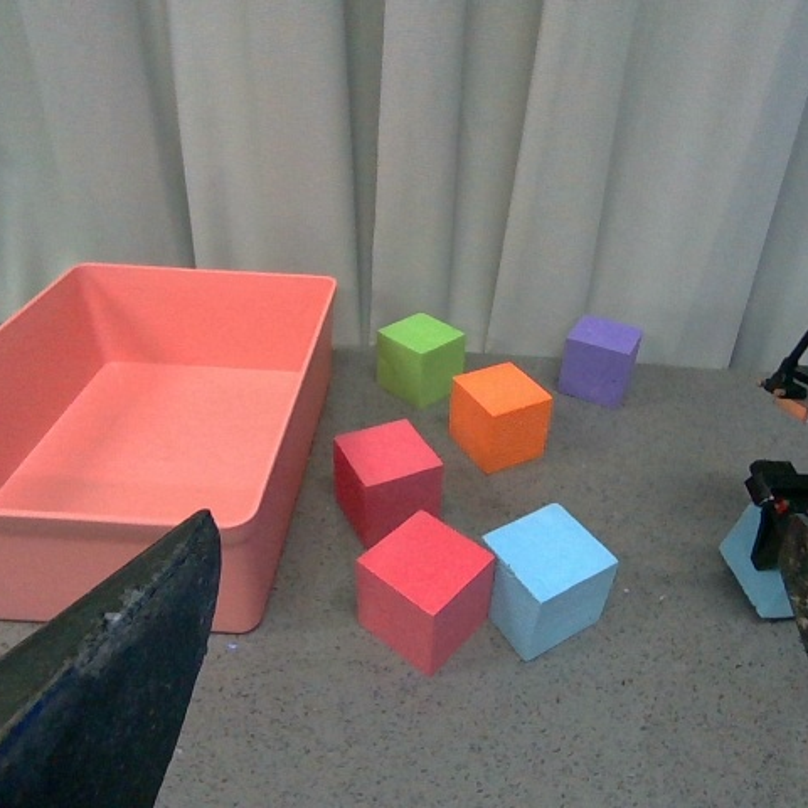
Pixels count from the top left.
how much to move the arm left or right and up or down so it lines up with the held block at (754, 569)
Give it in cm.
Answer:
right by 19.9 cm, down by 23.7 cm
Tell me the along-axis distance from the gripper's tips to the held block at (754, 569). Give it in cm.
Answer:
around 24.5 cm
